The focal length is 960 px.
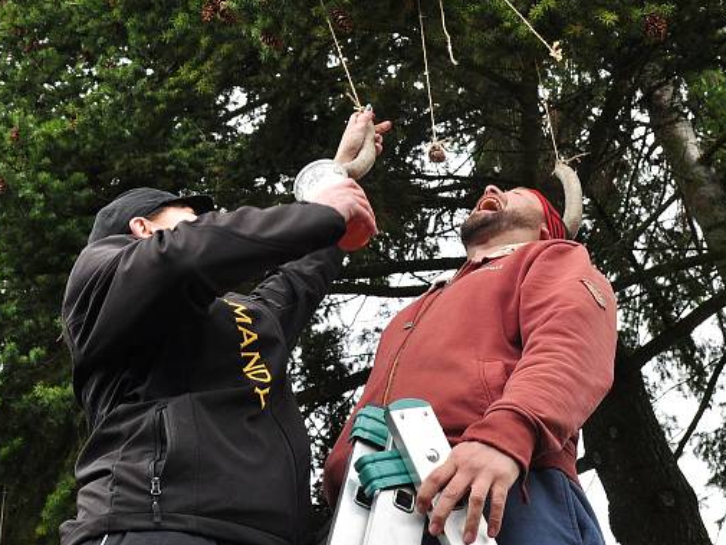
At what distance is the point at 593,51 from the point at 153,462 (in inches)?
120

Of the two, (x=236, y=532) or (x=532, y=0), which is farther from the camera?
(x=532, y=0)

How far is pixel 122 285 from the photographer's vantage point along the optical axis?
2.31 m

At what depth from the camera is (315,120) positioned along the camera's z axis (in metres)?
6.34

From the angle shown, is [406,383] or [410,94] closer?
[406,383]

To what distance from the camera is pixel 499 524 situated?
2.04 meters

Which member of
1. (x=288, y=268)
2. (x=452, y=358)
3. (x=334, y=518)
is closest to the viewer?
(x=334, y=518)

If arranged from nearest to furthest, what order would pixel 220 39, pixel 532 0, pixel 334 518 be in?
pixel 334 518, pixel 532 0, pixel 220 39

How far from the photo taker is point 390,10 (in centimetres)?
412

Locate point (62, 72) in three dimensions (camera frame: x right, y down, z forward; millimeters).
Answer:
(-2046, -1361, 6509)

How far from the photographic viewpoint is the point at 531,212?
342cm

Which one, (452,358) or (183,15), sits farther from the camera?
(183,15)

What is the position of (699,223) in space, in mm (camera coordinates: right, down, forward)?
(2620, -381, 7509)

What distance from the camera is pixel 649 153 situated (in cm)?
805

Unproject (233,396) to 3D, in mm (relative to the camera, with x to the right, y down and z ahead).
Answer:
(-324, 310, 2404)

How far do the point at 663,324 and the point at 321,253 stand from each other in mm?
5061

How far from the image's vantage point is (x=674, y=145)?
826 centimetres

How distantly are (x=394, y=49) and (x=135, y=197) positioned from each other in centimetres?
319

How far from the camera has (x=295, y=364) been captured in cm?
742

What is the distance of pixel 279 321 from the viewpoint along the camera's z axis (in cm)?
291

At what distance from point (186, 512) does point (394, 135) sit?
4524 mm

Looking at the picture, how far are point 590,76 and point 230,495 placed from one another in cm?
467

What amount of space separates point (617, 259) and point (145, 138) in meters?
3.17
